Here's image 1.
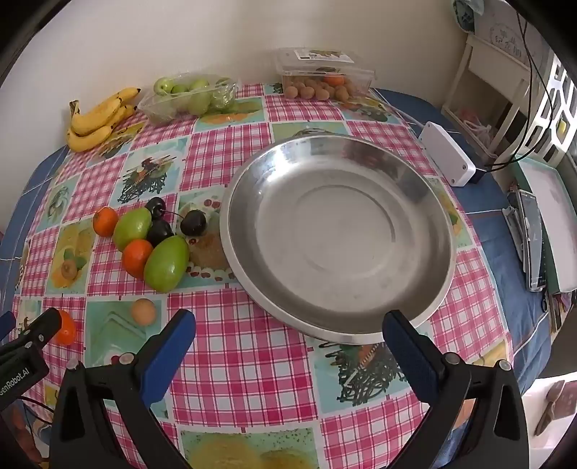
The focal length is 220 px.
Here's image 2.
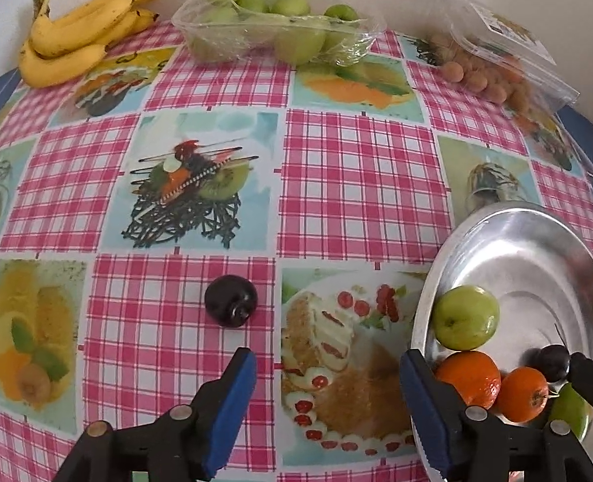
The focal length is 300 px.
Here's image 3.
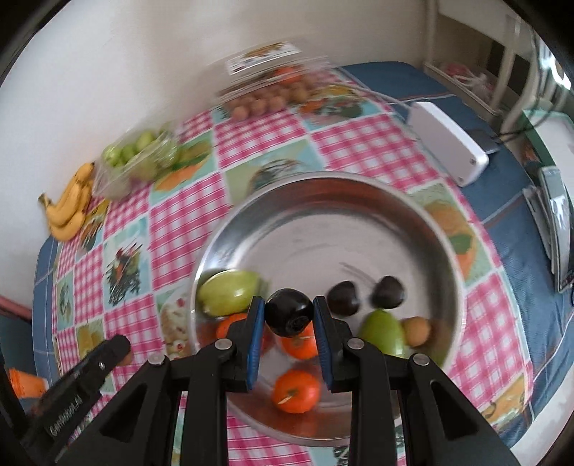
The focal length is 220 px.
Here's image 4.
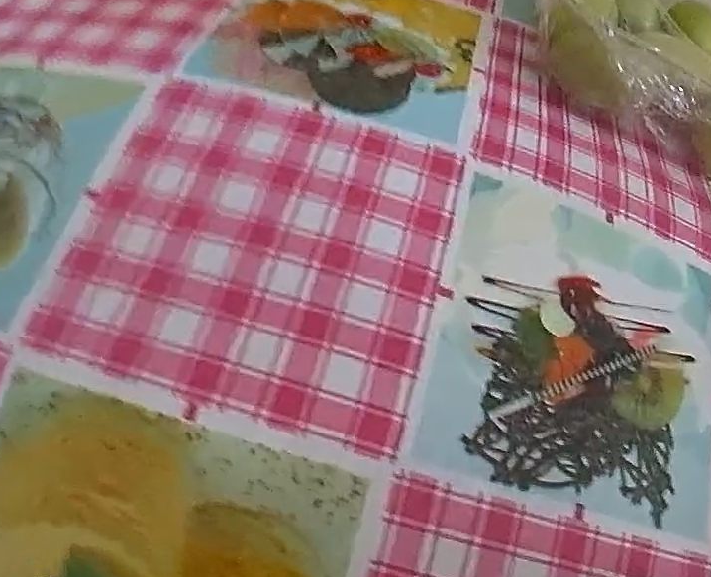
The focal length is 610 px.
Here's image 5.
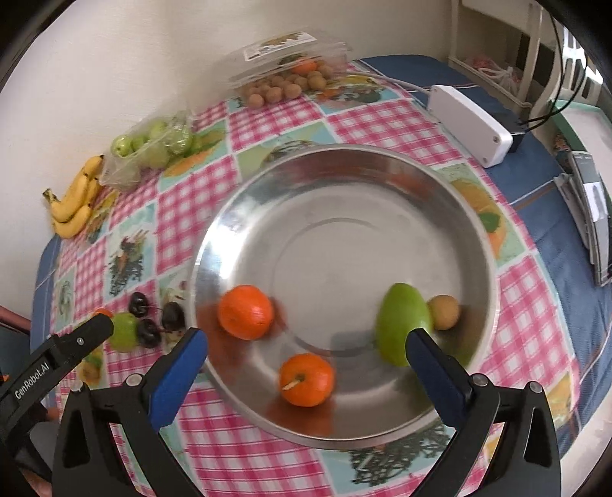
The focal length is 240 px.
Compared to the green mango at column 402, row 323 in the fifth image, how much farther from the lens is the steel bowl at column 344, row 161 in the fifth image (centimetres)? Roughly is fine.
roughly 6 cm
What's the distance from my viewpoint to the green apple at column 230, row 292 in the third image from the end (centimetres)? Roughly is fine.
roughly 17 cm
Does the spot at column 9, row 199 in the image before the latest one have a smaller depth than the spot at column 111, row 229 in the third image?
yes
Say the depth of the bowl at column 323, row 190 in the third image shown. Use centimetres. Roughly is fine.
roughly 20 cm
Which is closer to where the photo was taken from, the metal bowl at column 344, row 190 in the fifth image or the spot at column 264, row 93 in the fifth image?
the metal bowl at column 344, row 190 in the fifth image
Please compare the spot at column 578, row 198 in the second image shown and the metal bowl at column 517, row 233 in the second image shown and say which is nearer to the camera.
the metal bowl at column 517, row 233 in the second image shown
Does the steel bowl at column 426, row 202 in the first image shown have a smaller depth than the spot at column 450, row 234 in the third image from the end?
no
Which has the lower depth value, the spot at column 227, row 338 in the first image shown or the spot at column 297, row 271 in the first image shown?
the spot at column 227, row 338 in the first image shown
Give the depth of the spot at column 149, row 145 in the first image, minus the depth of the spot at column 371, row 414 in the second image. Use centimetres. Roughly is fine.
14 cm
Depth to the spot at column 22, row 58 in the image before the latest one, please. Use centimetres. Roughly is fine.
roughly 23 cm
